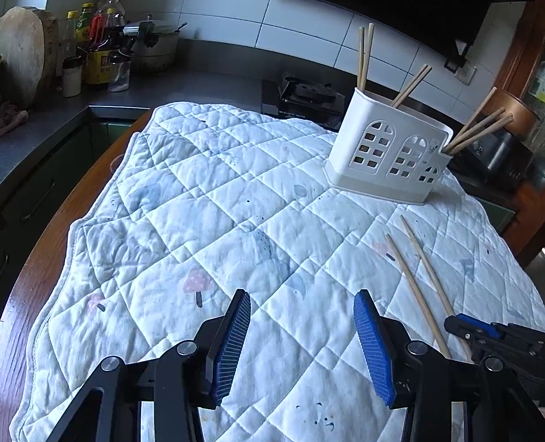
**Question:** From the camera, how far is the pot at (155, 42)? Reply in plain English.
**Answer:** It's about 65.8 cm away.

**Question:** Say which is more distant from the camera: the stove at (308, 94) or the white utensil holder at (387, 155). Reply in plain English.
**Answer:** The stove sits farther back.

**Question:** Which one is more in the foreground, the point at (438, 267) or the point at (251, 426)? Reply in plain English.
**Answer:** The point at (251, 426) is closer to the camera.

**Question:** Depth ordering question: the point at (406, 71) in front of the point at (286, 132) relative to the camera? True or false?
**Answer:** false

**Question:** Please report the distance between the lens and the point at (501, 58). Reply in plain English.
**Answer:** Maybe 81.3 cm.

